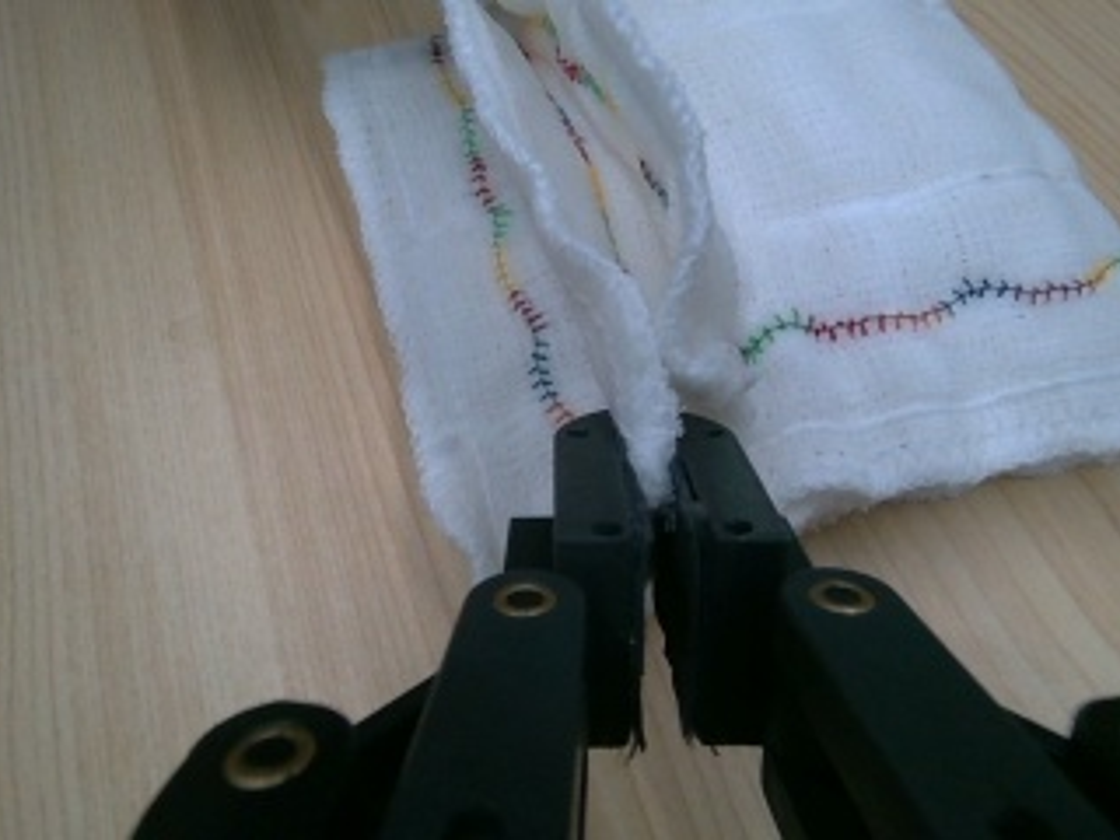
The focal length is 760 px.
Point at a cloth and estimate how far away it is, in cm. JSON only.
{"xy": [698, 271], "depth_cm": 10.0}
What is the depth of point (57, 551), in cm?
13.0
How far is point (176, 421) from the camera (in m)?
0.142
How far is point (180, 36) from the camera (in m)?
0.190
